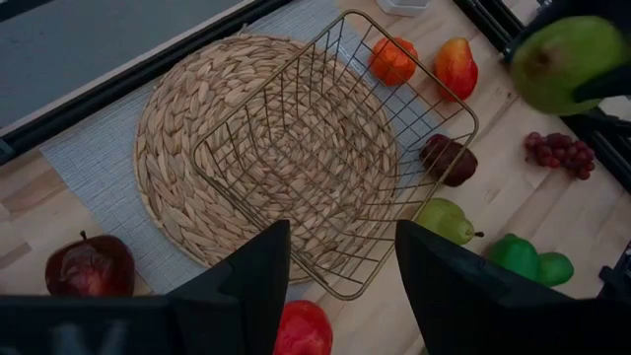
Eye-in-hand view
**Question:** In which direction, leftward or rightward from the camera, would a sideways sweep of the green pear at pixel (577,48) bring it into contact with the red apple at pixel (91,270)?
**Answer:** leftward

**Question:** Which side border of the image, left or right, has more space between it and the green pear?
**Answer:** left

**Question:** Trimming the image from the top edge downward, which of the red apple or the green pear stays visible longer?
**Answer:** the red apple

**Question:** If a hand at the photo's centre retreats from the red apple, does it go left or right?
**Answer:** right

